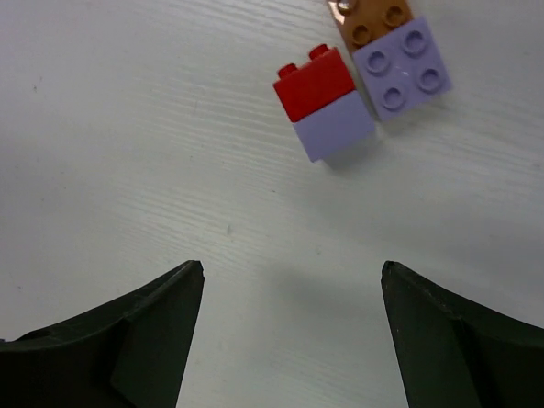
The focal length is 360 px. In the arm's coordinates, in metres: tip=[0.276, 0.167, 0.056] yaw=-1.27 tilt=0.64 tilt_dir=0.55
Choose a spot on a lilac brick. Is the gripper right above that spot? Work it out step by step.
Lilac brick: pixel (404, 68)
Where the gripper would land: (309, 232)
Gap right in the image ≈ 0.042 m
Gap up in the image ≈ 0.079 m
Image right, in the arm's axes = (cos(yaw), sin(yaw)) = (cos(-1.27), sin(-1.27)) = (0.296, -0.955)
Image up, in the arm's axes = (-sin(yaw), cos(yaw)) = (0.955, 0.296)
Move = gap right × image right + gap up × image up = 0.042 × (0.296, -0.955) + 0.079 × (0.955, 0.296) = (0.088, -0.017) m
Target = tip + move = (0.276, 0.167) + (0.088, -0.017) = (0.364, 0.150) m
Distance to move = √(0.088² + (-0.017)²) = 0.090 m
Lined up (within 0.02 m)? 0.090 ≥ 0.02, so no
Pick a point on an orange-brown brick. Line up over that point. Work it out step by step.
Orange-brown brick: pixel (371, 23)
Where the gripper would land: (309, 232)
Gap right in the image ≈ 0.029 m
Gap up in the image ≈ 0.102 m
Image right, in the arm's axes = (cos(yaw), sin(yaw)) = (cos(-1.27), sin(-1.27)) = (0.296, -0.955)
Image up, in the arm's axes = (-sin(yaw), cos(yaw)) = (0.955, 0.296)
Move = gap right × image right + gap up × image up = 0.029 × (0.296, -0.955) + 0.102 × (0.955, 0.296) = (0.106, 0.002) m
Target = tip + move = (0.276, 0.167) + (0.106, 0.002) = (0.382, 0.169) m
Distance to move = √(0.106² + 0.002²) = 0.106 m
Lined up already (within 0.02 m)? 0.106 ≥ 0.02, so no
